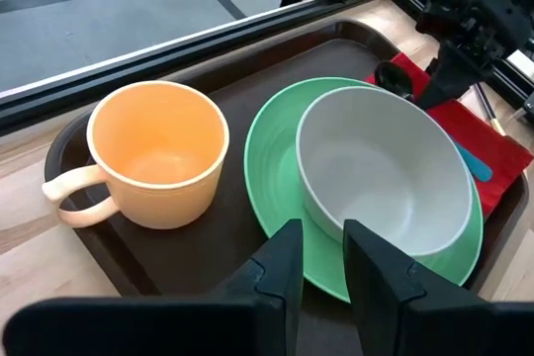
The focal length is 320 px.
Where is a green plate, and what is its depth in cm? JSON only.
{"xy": [272, 179], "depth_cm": 31.5}
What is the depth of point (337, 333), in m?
0.275
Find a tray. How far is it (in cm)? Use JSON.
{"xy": [155, 262], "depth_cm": 25.9}
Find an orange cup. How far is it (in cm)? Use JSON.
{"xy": [158, 134], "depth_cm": 26.7}
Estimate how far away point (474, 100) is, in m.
0.517
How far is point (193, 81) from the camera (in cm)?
34.6
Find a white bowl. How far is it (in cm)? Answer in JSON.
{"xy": [385, 176], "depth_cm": 35.4}
